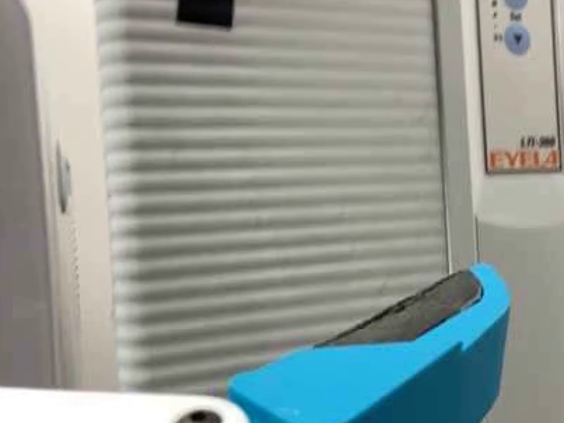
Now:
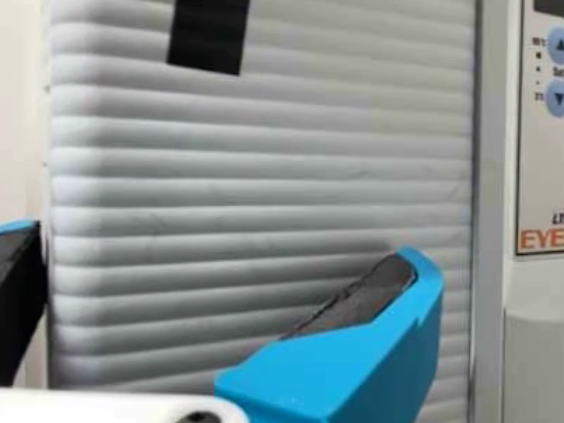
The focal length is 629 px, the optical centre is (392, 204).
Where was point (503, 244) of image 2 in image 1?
[471, 164]
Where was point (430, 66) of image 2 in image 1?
[392, 16]
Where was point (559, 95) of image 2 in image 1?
[517, 36]
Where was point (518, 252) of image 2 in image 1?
[488, 171]
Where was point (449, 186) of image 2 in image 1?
[417, 113]
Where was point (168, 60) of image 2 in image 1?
[178, 17]
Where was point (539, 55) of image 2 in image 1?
[495, 3]
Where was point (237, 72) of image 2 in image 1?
[230, 26]
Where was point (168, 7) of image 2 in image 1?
out of view
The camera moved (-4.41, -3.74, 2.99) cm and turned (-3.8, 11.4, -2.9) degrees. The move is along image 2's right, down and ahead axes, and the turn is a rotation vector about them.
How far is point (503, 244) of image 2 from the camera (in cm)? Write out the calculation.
Match in image 1: (471, 164)
Lens distortion: small
Corrected for the turn = (471, 164) rotated by (3.8, -11.4, 2.9) degrees = (348, 123)
Shift in x = 348 − 503 = -155 px
Pixels from centre = 348 − 392 = -44 px
Depth = (focal length × move right − pixels from centre × move ahead) / shift = (629 × (-4.41) − (-44) × 2.99) / (-155) = (-2773.89 − (-131.56)) / (-155) = -2642.33 / (-155) = 17.0 cm
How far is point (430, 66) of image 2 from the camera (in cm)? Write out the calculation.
Match in image 1: (392, 16)
Lens distortion: small
Corrected for the turn = (392, 16) rotated by (3.8, -11.4, 2.9) degrees = (275, -38)
Shift in x = 275 − 430 = -155 px
Pixels from centre = 275 − 392 = -117 px
Depth = (focal length × move right − pixels from centre × move ahead) / shift = (629 × (-4.41) − (-117) × 2.99) / (-155) = (-2773.89 − (-349.83)) / (-155) = -2424.06 / (-155) = 15.6 cm
